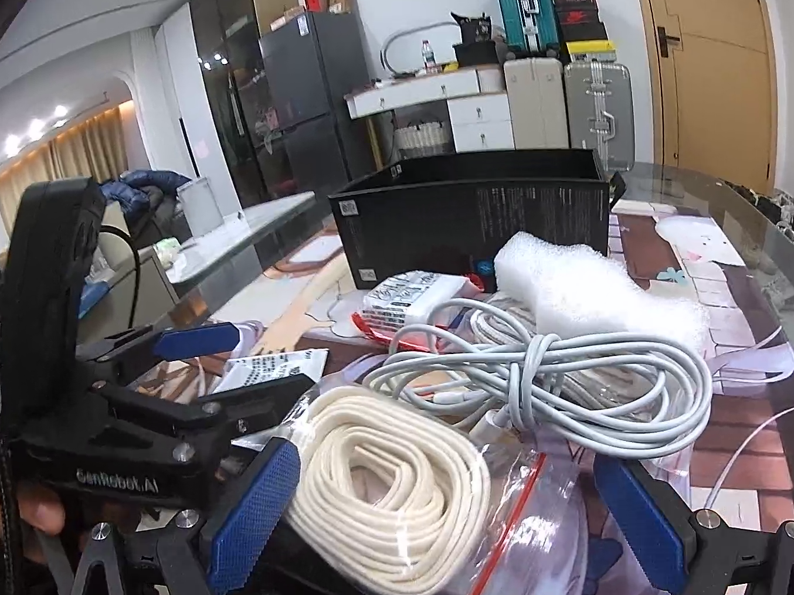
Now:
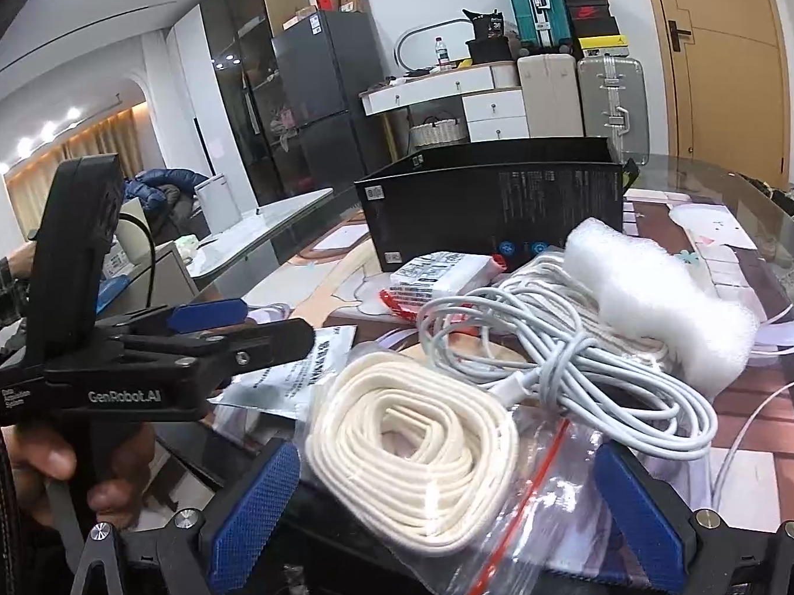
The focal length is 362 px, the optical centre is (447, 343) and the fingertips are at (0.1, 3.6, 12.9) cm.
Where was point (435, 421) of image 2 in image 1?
[404, 462]
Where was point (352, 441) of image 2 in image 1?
[321, 485]
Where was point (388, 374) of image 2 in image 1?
[355, 411]
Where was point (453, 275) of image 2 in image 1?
[427, 299]
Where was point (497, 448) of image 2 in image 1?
[468, 491]
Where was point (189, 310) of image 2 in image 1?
[174, 337]
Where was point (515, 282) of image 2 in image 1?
[489, 310]
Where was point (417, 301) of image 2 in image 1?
[390, 326]
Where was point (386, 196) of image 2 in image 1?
[360, 211]
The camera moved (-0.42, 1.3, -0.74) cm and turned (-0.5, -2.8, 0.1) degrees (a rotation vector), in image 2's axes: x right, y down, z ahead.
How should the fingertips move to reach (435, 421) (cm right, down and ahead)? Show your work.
Match in image 1: (404, 462)
Lens distortion: too large to triangulate
Estimated depth ~ 12.9 cm
Right of the camera = (x - centre x) * depth / focal length = (435 - 447) * 12.9 / 362 = -0.4 cm
Down from the camera = (y - centre y) * depth / focal length = (421 - 343) * 12.9 / 362 = 2.8 cm
From the fingertips = (right, down, depth) - fingertips = (-0.4, 2.8, 12.9) - (0.1, 3.6, 12.9) = (-0.5, -0.8, 0.0) cm
Between the fingers? yes
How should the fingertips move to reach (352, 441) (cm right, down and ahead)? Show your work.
Match in image 1: (321, 485)
Lens distortion: too large to triangulate
Estimated depth ~ 12.2 cm
Right of the camera ~ -3.4 cm
Down from the camera ~ 3.5 cm
From the fingertips = (right, down, depth) - fingertips = (-3.4, 3.5, 12.2) - (0.1, 3.6, 12.9) = (-3.5, -0.1, -0.7) cm
Between the fingers? maybe
